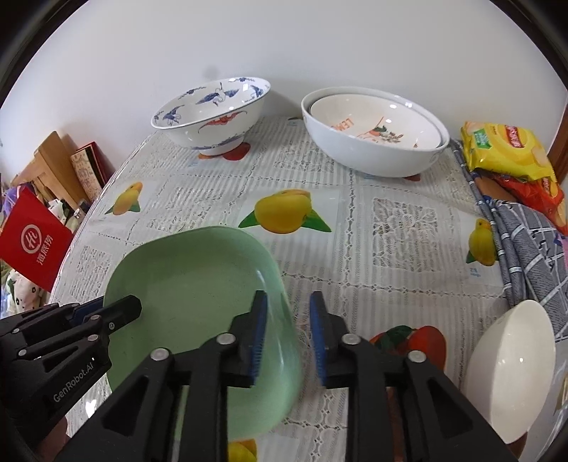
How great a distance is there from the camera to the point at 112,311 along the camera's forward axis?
0.107m

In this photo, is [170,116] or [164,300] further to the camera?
[170,116]

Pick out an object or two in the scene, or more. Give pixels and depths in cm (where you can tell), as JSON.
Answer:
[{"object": "counter", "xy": [401, 220], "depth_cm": 20.6}, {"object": "plain white bowl", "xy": [507, 366]}, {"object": "yellow crisp packet", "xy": [503, 149]}, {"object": "blue crane-patterned bowl", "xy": [212, 113]}, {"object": "checked cloth", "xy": [533, 245]}]

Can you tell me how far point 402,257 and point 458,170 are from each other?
0.731 ft

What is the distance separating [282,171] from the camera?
26.0 cm

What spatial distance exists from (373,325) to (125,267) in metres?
0.203

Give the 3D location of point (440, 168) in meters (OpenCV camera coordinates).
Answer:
(0.230, -0.111, 0.259)

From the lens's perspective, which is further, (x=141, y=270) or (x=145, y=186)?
(x=145, y=186)

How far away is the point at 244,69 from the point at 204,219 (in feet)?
0.934

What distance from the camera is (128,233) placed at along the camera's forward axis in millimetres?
225

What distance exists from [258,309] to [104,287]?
222mm

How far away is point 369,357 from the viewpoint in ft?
0.216

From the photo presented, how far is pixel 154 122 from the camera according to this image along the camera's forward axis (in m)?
0.234

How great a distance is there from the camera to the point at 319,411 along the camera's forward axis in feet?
0.413

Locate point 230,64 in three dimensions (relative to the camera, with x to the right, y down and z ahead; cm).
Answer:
(-10.3, -31.3, 28.2)

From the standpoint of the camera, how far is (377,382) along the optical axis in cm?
5.4

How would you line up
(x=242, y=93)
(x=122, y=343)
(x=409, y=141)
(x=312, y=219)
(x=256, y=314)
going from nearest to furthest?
(x=256, y=314) < (x=122, y=343) < (x=312, y=219) < (x=409, y=141) < (x=242, y=93)

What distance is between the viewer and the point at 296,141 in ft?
0.981
